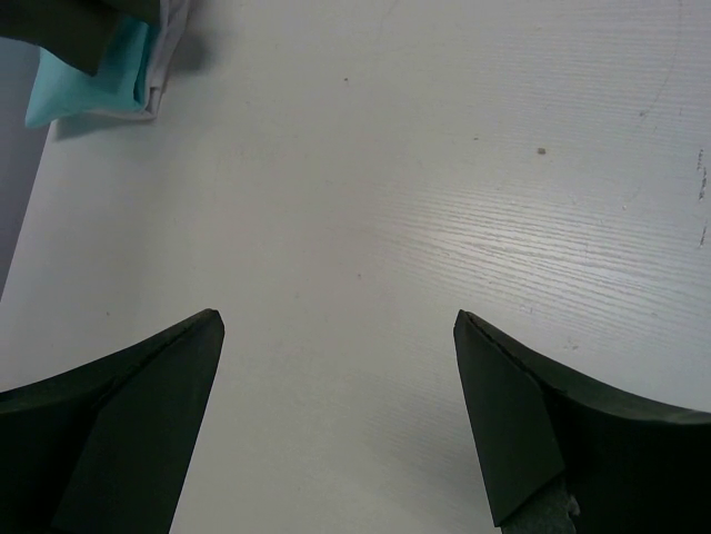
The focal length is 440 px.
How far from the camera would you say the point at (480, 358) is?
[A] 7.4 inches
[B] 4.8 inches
B
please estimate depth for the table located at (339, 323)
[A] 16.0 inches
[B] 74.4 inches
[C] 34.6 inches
A
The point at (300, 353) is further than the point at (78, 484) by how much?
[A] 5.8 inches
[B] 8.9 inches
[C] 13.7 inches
C
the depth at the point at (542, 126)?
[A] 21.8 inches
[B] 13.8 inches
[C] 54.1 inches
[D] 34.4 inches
B
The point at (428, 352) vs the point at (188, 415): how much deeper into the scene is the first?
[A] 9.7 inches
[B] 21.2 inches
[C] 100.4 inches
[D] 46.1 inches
A
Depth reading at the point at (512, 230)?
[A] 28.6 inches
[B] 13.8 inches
B
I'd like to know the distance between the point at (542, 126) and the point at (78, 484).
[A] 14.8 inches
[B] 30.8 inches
A
